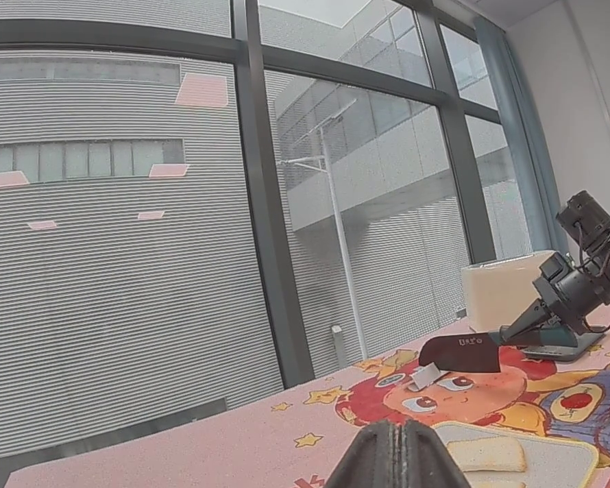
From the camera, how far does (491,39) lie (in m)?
2.486

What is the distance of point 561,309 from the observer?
36.4cm

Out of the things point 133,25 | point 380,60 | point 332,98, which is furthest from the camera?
point 380,60

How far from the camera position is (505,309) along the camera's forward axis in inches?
27.47

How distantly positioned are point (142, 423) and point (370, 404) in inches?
41.69

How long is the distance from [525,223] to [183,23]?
2.715 metres

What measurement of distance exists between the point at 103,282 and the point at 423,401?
1.170 meters

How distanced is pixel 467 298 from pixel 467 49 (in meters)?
2.795

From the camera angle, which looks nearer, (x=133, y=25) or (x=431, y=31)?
(x=133, y=25)

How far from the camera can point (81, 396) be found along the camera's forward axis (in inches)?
44.24

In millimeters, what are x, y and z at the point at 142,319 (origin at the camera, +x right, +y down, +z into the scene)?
(-600, 269, 1271)

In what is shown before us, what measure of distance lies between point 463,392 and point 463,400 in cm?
2.7

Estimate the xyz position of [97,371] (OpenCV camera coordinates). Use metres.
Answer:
(-0.742, 0.439, 1.166)

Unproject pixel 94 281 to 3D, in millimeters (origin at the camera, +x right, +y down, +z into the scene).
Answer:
(-751, 131, 1212)

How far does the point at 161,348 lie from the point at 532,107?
315.5 centimetres

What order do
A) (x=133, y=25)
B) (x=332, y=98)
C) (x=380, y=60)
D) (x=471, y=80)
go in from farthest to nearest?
(x=471, y=80), (x=380, y=60), (x=332, y=98), (x=133, y=25)

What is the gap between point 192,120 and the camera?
145.6 cm

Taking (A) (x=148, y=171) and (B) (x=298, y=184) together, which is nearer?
(A) (x=148, y=171)

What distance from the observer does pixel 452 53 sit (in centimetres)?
249.2

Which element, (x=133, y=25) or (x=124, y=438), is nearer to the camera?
(x=124, y=438)

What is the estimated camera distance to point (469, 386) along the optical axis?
47.0cm

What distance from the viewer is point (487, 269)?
0.719 metres

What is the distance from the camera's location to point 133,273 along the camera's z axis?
1281 mm
